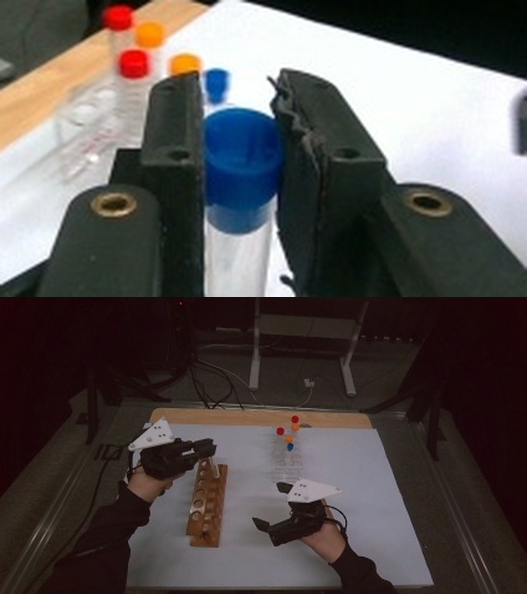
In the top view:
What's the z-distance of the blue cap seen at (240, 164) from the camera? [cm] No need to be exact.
9 cm
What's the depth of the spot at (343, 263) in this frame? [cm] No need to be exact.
8 cm
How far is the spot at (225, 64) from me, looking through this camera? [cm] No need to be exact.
58 cm
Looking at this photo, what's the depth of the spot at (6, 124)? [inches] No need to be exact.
19 in
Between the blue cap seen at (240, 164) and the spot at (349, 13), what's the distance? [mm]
1073 mm
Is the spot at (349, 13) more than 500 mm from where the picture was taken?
Yes
